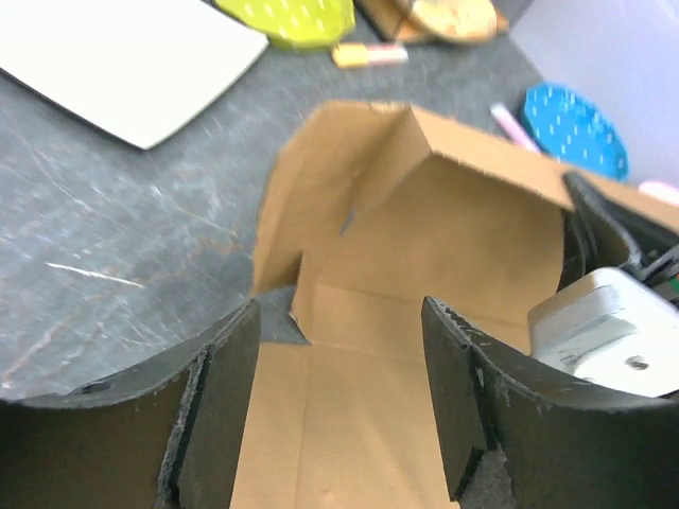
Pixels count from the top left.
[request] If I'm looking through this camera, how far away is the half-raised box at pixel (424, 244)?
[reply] 35.2 centimeters
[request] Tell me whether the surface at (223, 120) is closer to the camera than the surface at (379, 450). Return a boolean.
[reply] False
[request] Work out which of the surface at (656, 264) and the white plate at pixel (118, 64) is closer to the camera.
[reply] The surface at (656, 264)
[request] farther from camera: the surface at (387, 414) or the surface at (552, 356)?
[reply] The surface at (387, 414)
